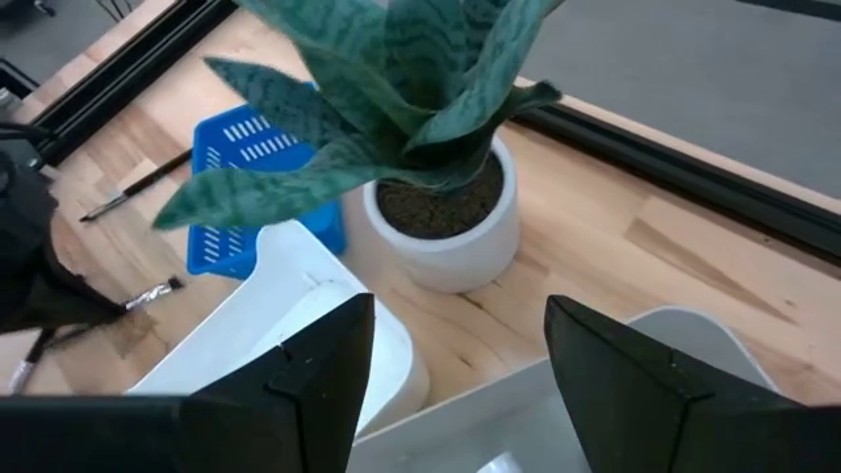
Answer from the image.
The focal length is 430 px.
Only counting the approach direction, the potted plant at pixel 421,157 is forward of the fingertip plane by 0.112 meters.
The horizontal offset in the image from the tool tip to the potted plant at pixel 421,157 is 0.011 meters left.
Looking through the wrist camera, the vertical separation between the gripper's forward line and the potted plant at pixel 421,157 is 0.020 meters up.
